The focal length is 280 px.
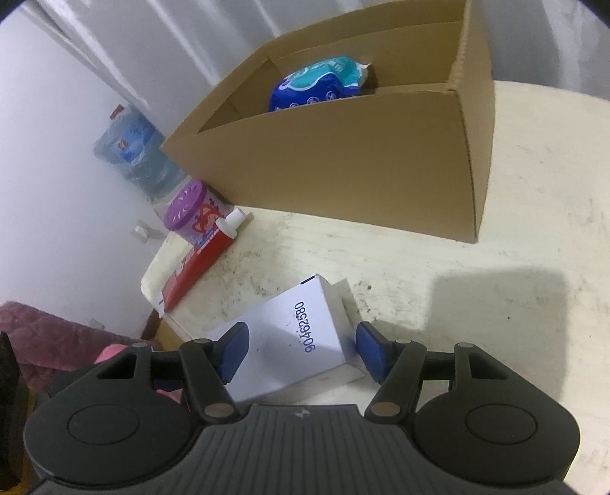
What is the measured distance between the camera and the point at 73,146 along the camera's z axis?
753 mm

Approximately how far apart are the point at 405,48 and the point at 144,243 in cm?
127.4

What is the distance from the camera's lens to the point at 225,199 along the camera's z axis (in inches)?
12.82

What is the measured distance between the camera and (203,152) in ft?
0.763

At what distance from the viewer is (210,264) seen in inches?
11.40

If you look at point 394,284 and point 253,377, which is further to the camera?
point 394,284

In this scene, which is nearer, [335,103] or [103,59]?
[335,103]

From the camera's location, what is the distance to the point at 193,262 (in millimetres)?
281

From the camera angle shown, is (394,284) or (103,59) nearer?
(394,284)

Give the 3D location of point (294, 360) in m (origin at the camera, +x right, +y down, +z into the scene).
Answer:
(-0.004, 0.047, 0.125)

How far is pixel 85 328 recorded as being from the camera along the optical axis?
57.2cm

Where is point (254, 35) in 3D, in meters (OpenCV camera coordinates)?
(-0.100, -0.448, 0.437)

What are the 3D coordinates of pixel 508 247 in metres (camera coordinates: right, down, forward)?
(0.127, -0.006, 0.144)

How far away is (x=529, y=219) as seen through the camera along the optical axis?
14.2cm

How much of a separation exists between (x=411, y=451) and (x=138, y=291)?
141.9 cm

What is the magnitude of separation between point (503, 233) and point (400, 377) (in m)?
0.139

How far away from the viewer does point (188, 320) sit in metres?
0.271

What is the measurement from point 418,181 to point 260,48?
0.334m

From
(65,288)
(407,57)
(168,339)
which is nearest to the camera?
(407,57)

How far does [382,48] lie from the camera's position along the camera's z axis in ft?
0.829

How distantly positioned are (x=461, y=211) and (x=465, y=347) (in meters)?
0.089

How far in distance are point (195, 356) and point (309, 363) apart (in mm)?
57

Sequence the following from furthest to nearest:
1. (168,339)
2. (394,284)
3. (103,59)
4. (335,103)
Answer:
1. (168,339)
2. (103,59)
3. (394,284)
4. (335,103)
